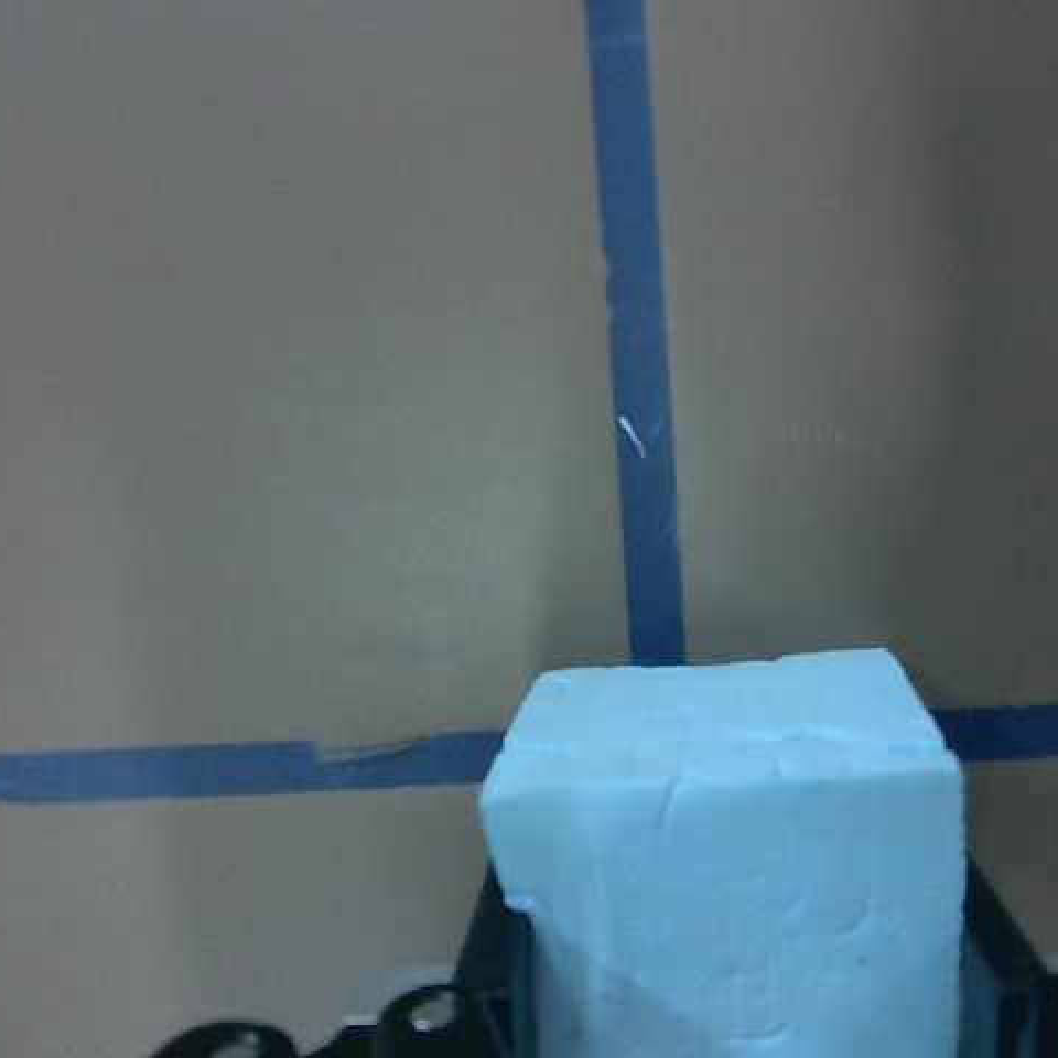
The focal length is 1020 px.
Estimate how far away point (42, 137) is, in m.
0.18
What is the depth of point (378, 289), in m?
0.18
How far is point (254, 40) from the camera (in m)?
0.17
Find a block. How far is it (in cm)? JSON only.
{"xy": [726, 843], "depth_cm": 12.1}
